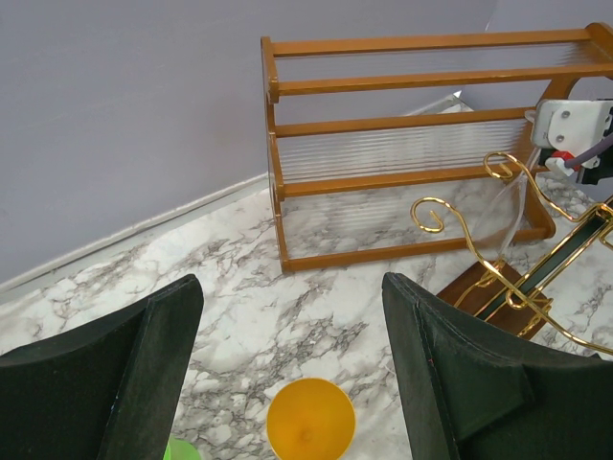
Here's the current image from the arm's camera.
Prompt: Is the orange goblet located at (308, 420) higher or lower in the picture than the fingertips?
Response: Lower.

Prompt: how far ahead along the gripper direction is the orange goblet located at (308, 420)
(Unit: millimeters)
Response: 23 mm.

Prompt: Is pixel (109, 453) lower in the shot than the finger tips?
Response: Yes.

